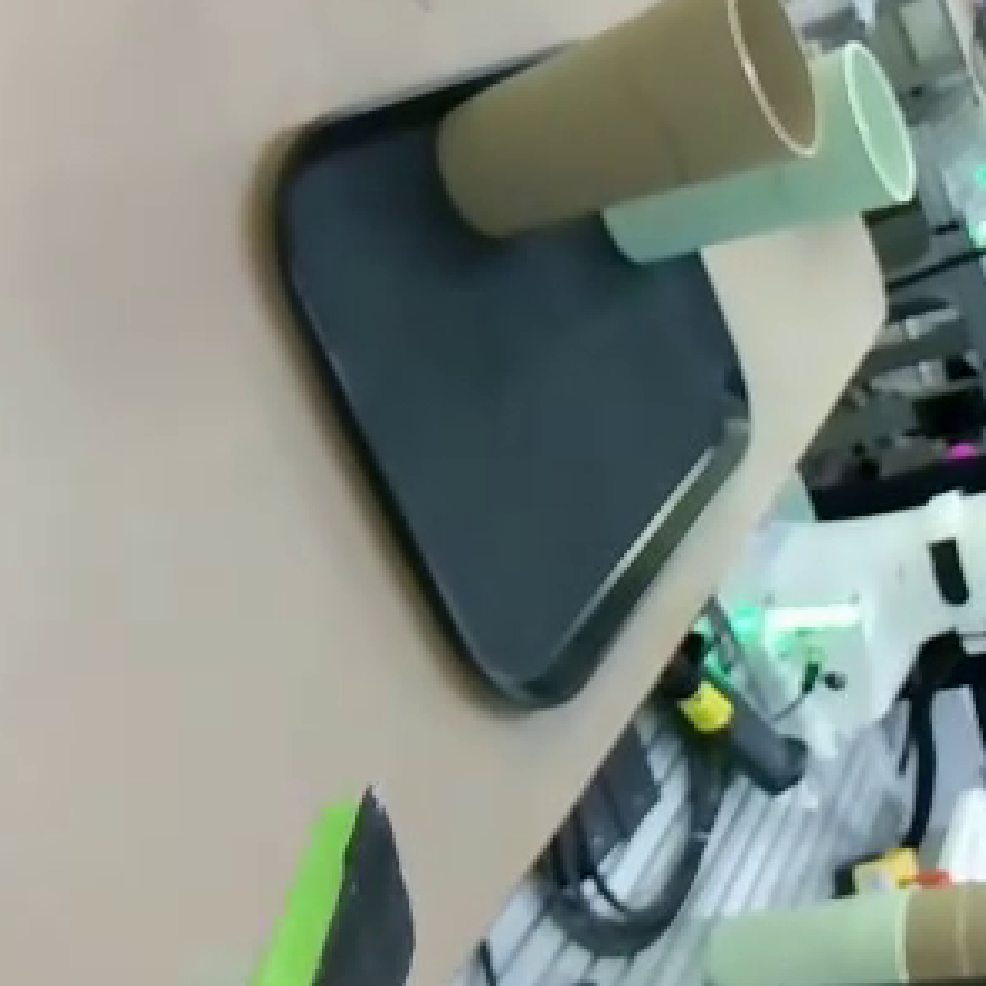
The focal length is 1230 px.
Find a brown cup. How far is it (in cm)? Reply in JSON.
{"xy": [695, 92], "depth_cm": 47.5}
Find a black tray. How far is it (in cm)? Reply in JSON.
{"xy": [538, 387], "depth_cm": 57.4}
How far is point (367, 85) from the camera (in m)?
0.52
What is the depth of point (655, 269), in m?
0.71
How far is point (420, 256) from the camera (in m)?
0.52
